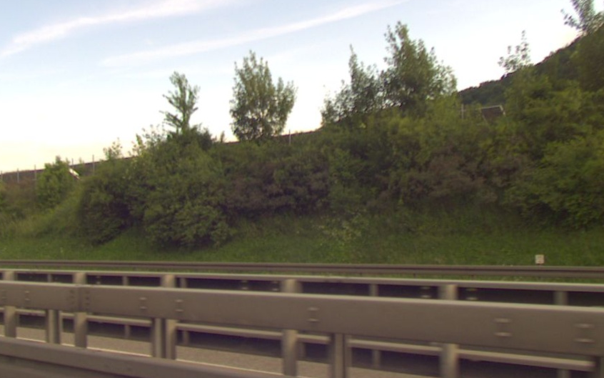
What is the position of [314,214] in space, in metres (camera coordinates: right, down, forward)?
(0.50, 1.19, 33.66)

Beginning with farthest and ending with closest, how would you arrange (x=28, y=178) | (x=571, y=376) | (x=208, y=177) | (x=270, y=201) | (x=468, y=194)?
(x=28, y=178) > (x=208, y=177) > (x=270, y=201) > (x=468, y=194) > (x=571, y=376)

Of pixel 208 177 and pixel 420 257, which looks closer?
pixel 420 257

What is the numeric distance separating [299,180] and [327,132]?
3.00 m

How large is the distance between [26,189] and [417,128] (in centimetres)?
3562

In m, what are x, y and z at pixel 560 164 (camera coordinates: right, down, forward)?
(9.70, -0.83, 28.49)

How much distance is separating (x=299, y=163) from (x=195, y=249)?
682 cm

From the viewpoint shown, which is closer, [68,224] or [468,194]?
[468,194]

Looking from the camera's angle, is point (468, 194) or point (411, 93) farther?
point (411, 93)

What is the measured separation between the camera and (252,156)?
37.2 meters

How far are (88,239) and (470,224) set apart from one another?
909 inches

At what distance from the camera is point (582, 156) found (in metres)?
25.9

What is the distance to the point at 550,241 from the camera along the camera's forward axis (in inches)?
1013

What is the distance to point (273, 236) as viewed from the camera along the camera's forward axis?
32.9 meters

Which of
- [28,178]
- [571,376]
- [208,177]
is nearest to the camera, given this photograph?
[571,376]

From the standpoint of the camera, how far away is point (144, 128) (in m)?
43.6

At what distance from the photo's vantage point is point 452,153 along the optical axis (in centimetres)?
2934

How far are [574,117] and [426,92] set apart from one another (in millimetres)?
7736

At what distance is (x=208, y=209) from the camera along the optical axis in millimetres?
35092

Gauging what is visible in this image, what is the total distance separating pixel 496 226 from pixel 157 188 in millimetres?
17777

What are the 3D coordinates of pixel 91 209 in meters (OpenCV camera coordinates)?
(-12.12, 1.09, 39.82)

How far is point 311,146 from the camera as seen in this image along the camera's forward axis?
34685 mm

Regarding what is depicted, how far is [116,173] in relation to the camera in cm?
4011
